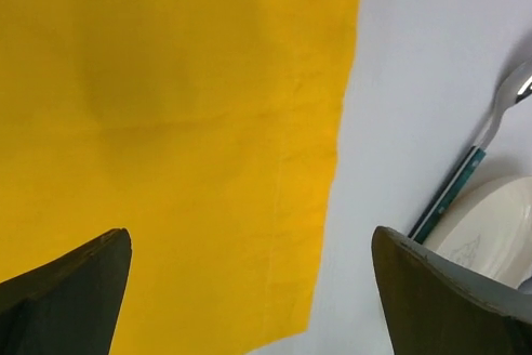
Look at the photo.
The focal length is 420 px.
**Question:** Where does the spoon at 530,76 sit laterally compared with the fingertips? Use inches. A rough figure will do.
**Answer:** 8 inches to the right

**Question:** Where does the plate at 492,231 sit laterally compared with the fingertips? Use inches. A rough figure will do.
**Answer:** 10 inches to the right

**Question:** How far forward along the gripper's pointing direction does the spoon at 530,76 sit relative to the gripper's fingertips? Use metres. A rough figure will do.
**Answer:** 0.18 metres

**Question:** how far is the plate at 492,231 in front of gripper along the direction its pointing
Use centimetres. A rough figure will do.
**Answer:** 16 centimetres

